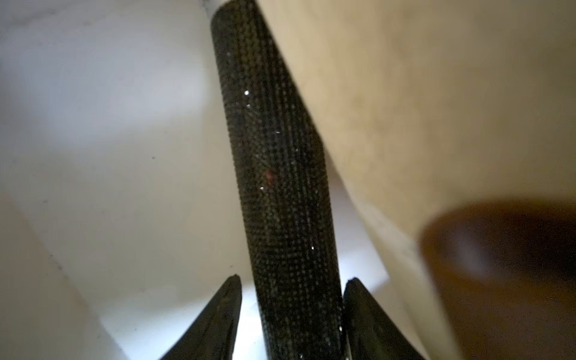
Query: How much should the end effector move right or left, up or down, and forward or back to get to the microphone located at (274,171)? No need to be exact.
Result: left by 0.01 metres, up by 0.06 metres and forward by 0.00 metres
